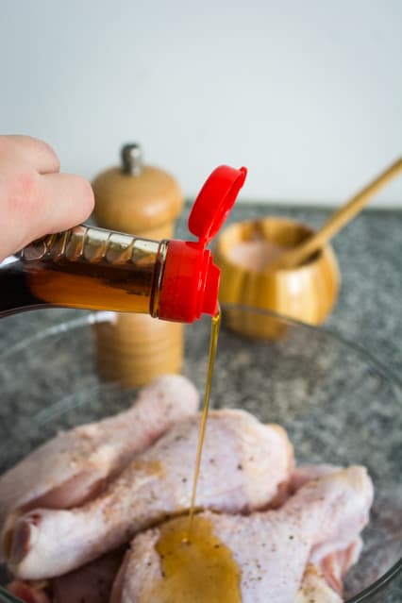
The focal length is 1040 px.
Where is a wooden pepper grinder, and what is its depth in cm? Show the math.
Location: (151, 220)
Opposite edges: (136, 144), (140, 384)
Span in pixels = sqrt((140 - 136)**2 + (384 - 144)**2) = 240 px
True span ~ 14.3 cm
Depth = focal length * true span / span in pixels = 1040 * 14.3 / 240 = 62.0 cm
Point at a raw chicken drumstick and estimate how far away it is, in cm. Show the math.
Location: (159, 492)
Opposite edges: (8, 560), (286, 435)
Span in pixels = sqrt((286 - 8)**2 + (560 - 435)**2) = 305 px
True span ~ 14.9 cm
Depth = focal length * true span / span in pixels = 1040 * 14.9 / 305 = 50.8 cm
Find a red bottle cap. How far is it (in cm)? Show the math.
Location: (192, 256)
Opposite edges: (175, 320), (226, 165)
Span in pixels = sqrt((226 - 175)**2 + (320 - 165)**2) = 163 px
True span ~ 5.7 cm
Depth = focal length * true span / span in pixels = 1040 * 5.7 / 163 = 36.4 cm
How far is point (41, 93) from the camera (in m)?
0.809
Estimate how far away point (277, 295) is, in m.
0.691
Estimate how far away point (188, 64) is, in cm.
80.8
